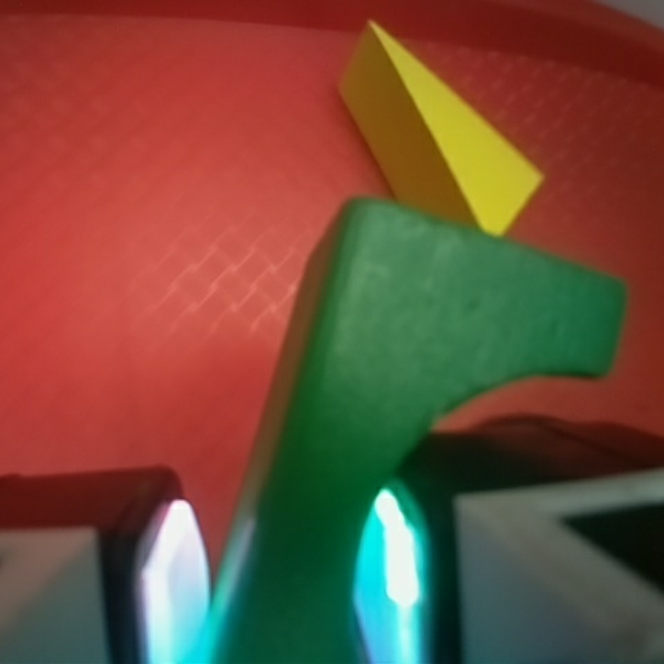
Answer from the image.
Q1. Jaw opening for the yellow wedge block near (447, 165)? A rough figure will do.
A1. Approximately 3 centimeters

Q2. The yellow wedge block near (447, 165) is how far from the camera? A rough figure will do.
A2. Approximately 11 centimeters

